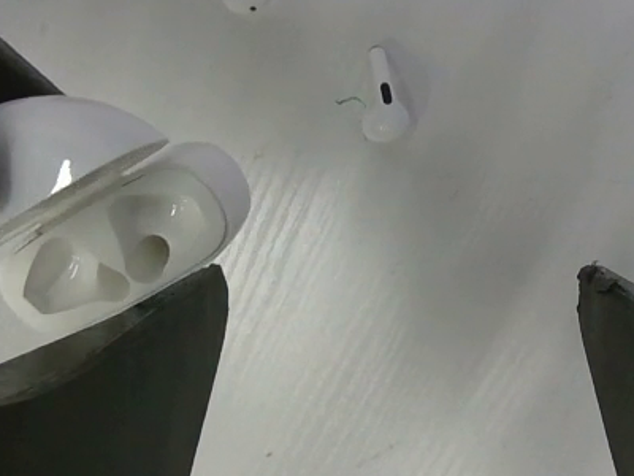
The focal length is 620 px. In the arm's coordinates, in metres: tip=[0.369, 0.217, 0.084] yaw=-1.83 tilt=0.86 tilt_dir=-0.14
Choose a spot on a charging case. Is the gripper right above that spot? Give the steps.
Charging case: at (103, 213)
Spot straight below the gripper: (429, 249)
Gap right in the picture ≈ -0.045 m
Gap up in the picture ≈ 0.017 m
Picture right, in the arm's axes = (cos(yaw), sin(yaw)) = (cos(-1.83), sin(-1.83)) = (-0.256, -0.967)
Picture up, in the arm's axes = (-sin(yaw), cos(yaw)) = (0.967, -0.256)
Move = gap right × picture right + gap up × picture up = -0.045 × (-0.256, -0.967) + 0.017 × (0.967, -0.256) = (0.028, 0.039) m
Target = tip + move = (0.369, 0.217) + (0.028, 0.039) = (0.397, 0.256) m
Length of the move = √(0.028² + 0.039²) = 0.048 m
Lined up (within 0.02 m)? 0.048 ≥ 0.02, so no
